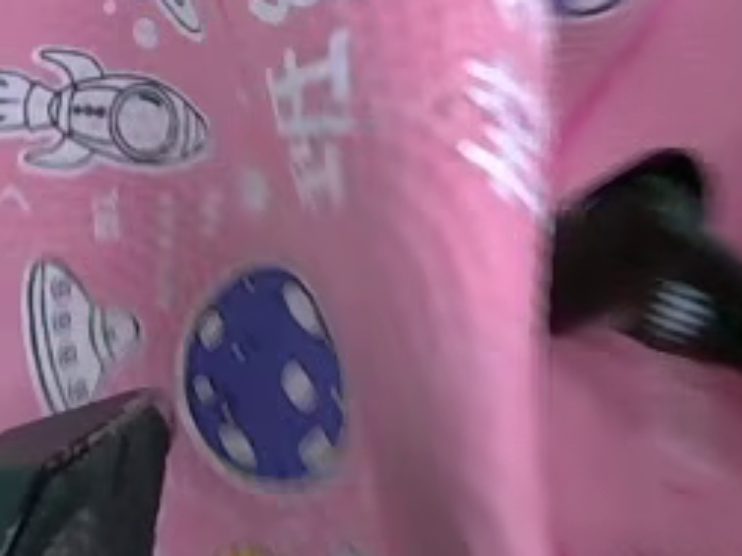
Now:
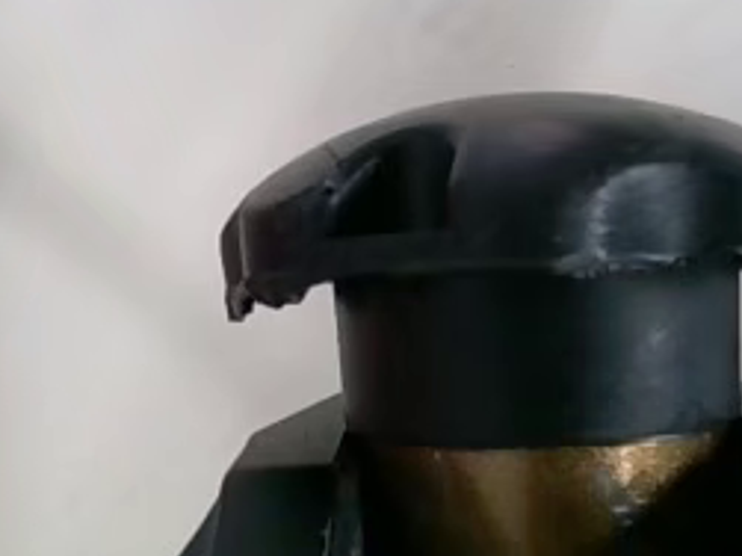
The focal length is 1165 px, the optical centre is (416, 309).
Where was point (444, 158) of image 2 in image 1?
moved
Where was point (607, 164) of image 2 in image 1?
moved
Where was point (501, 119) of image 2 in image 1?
moved
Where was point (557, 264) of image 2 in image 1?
moved
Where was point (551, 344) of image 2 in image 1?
moved
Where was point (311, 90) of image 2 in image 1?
out of view
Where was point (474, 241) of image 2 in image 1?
moved
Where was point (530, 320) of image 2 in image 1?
moved
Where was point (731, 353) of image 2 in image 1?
on the gripper
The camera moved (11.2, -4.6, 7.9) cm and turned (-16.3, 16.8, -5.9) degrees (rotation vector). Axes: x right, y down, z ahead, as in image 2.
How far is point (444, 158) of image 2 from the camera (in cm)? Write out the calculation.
In image 1: it moved, so can't triangulate
Depth by eye ~ 6.9 cm
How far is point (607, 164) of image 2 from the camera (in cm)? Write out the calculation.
In image 1: it moved, so can't triangulate
Depth by eye ~ 6.8 cm
